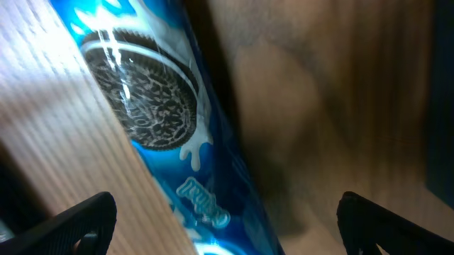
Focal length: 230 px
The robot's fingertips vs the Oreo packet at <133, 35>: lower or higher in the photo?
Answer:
Lower.
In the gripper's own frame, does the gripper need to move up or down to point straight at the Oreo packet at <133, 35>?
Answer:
Up.
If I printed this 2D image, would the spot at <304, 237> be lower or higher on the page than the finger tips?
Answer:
Lower.
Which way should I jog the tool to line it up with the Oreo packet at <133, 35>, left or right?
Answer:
Left.
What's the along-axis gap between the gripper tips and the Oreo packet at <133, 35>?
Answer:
7 mm.
